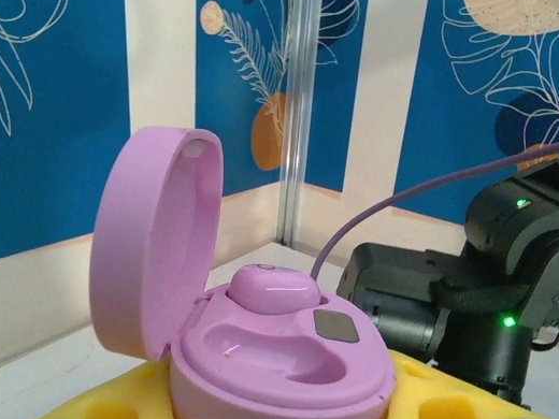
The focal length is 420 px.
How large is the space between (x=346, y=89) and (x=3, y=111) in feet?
1.95

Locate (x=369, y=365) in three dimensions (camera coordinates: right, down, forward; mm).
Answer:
(15, 26, 69)

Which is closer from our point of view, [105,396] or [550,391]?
[105,396]

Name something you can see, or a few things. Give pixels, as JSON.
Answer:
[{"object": "pink charging case", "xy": [276, 363]}]

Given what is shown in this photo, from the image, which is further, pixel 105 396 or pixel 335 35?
pixel 335 35

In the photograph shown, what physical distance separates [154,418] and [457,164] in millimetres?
772

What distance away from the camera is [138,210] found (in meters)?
0.06

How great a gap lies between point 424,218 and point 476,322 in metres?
0.57

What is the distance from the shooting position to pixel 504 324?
0.820 feet

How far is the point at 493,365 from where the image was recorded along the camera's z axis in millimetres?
250

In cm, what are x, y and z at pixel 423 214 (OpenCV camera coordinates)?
(27.4, 1.0, 80.6)

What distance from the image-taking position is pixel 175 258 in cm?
9.3

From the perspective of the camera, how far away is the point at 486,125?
70.9 centimetres

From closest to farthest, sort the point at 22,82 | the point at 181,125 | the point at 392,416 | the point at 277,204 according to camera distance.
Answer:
the point at 392,416 < the point at 22,82 < the point at 181,125 < the point at 277,204

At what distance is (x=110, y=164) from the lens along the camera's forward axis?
0.61 metres

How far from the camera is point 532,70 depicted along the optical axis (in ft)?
2.15

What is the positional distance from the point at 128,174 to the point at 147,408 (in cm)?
3.6

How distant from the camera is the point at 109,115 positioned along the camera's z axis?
0.59 meters
